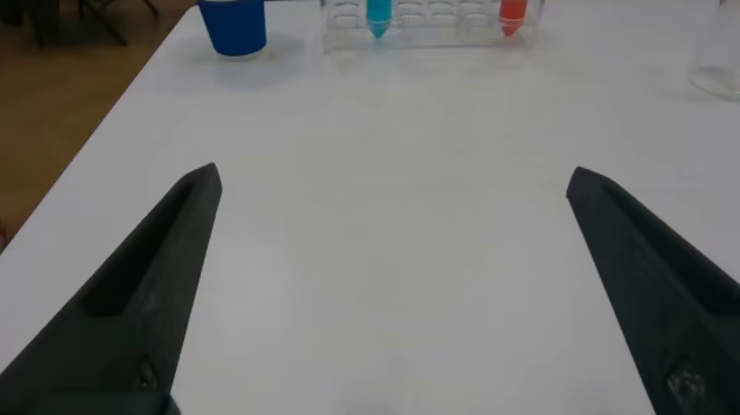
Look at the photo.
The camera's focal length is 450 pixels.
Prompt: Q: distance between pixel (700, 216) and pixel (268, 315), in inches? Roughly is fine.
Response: 12

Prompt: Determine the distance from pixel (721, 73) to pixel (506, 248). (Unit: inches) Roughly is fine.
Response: 12

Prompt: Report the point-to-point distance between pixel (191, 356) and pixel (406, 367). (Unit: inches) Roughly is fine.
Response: 5

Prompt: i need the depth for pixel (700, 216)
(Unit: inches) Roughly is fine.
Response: 12

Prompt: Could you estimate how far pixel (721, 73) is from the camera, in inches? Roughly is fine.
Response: 16

